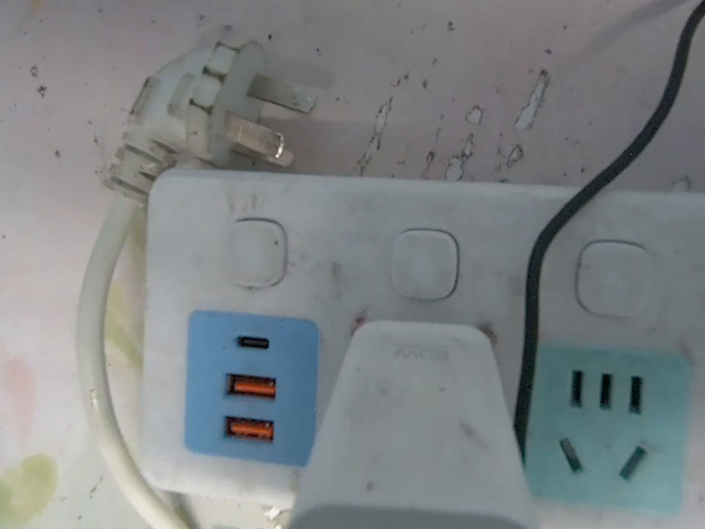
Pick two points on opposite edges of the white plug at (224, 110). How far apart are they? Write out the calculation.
Real span ≈ 5.1 cm
Edge pixels: (125, 133), (310, 91)
Span in the image = √((310 - 125)² + (133 - 91)²) = 190 px
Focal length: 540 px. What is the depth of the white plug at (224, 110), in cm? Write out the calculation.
Distance = focal length × real span / span in the image = 540 × 5.1 / 190 = 14.5 cm
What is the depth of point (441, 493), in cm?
6.7
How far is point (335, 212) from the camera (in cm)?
12.8
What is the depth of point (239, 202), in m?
0.132
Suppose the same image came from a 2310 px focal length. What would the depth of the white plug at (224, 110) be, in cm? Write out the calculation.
Distance = focal length × real span / span in the image = 2310 × 5.1 / 190 = 62.0 cm
